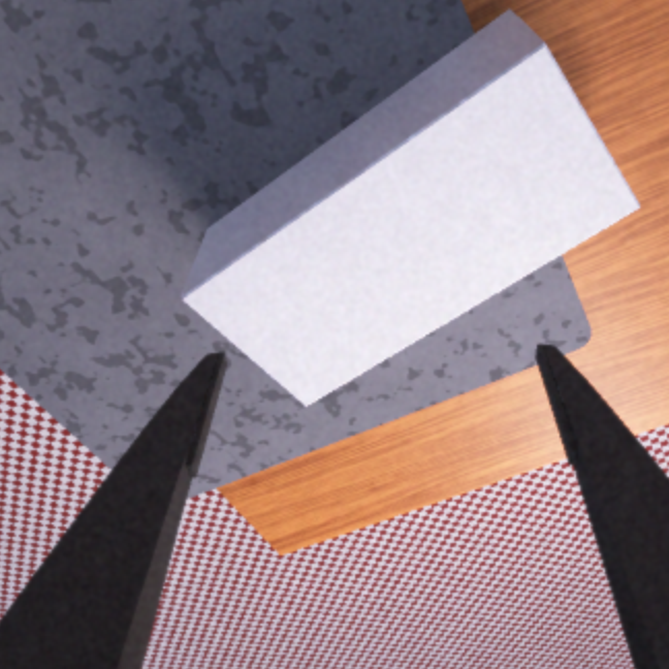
| the spot at pixel [217, 449] side relative to gripper (left/right) | left |
| the box seen at [409, 215] or the spot at pixel [298, 178] closer to end-of-arm tool | box seen at [409, 215] |
| forward reach from the gripper tips to the spot at pixel [217, 449] (mm) | 109 |
